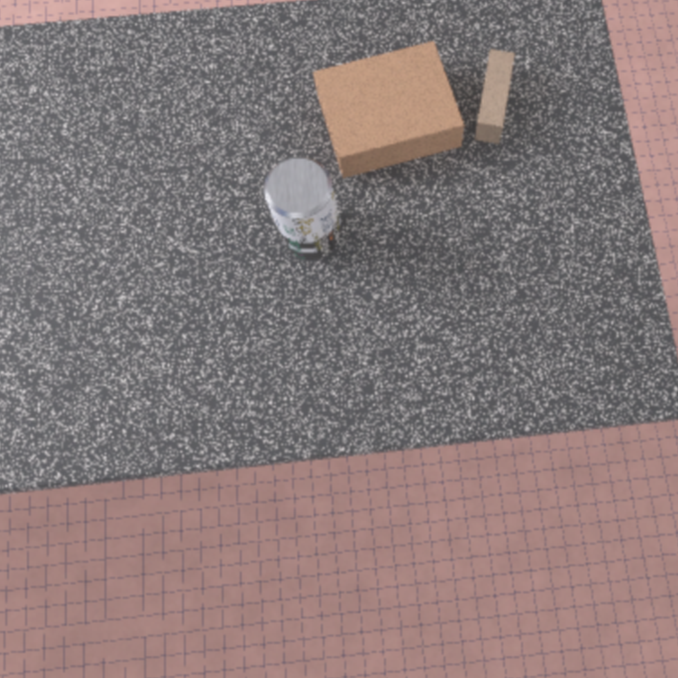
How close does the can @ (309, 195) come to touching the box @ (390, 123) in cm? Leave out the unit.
4.1

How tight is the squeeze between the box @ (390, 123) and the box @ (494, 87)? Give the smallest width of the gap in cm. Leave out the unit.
1.8

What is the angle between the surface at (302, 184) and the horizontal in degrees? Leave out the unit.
0

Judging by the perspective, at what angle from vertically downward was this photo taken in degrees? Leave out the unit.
15

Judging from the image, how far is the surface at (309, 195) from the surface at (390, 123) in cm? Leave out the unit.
15.8

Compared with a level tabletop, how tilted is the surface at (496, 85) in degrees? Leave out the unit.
0

